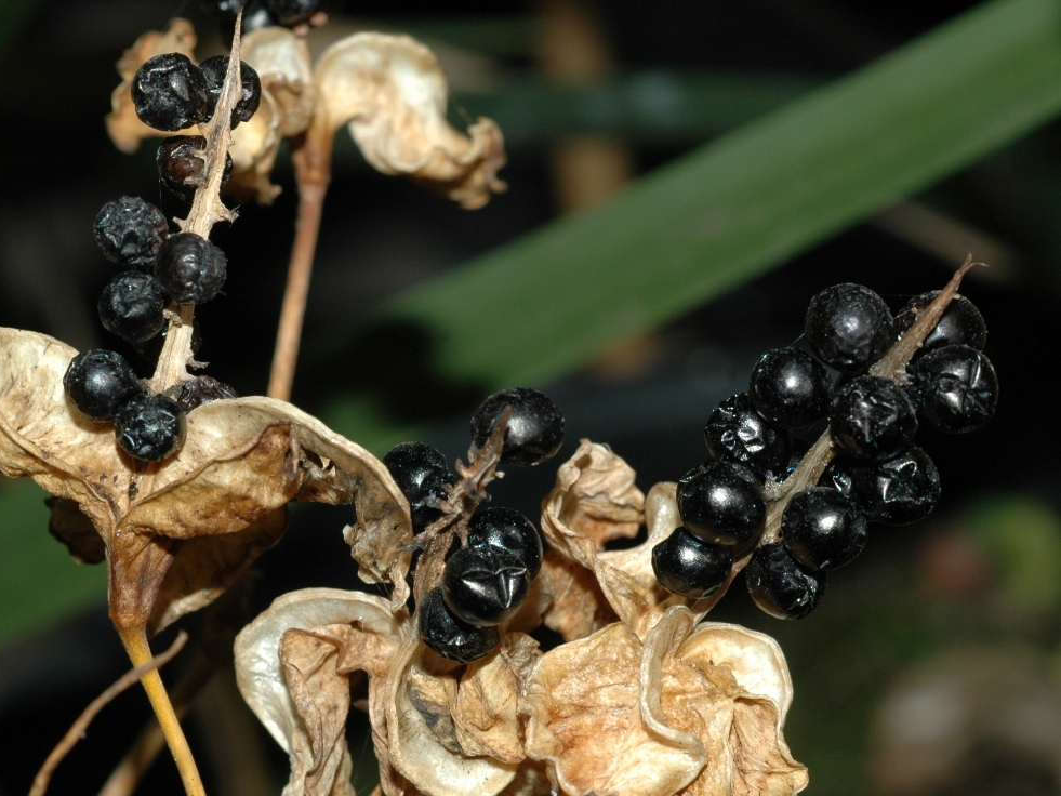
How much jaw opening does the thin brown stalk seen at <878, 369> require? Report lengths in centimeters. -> ~0.2 centimetres
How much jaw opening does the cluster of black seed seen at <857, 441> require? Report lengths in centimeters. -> ~1.2 centimetres
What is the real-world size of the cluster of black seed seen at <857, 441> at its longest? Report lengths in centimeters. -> ~2.3 centimetres
